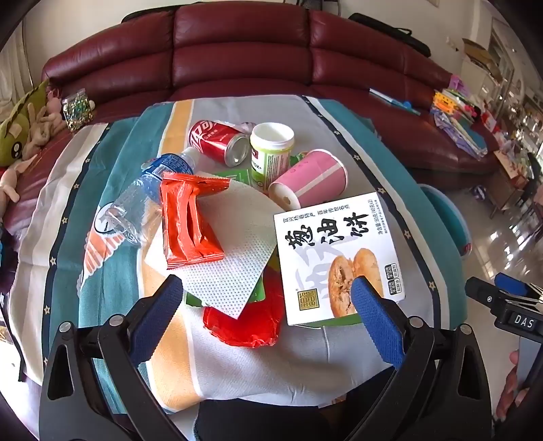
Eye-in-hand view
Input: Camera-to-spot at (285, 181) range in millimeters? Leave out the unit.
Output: 224
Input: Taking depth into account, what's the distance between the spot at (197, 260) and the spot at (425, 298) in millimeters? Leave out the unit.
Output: 287
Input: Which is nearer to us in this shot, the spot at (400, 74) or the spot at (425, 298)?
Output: spot at (425, 298)
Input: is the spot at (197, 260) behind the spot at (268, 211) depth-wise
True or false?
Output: false
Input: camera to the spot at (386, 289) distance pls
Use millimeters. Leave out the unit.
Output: 133
